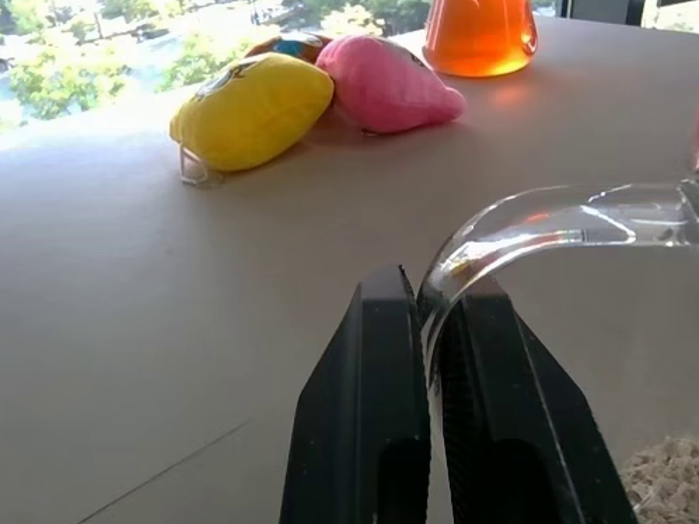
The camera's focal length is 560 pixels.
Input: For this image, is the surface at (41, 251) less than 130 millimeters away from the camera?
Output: no
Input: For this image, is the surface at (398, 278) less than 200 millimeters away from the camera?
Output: yes
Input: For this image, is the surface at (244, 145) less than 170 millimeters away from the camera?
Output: no
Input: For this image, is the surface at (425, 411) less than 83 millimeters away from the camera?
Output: yes
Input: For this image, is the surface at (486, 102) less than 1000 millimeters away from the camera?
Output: yes
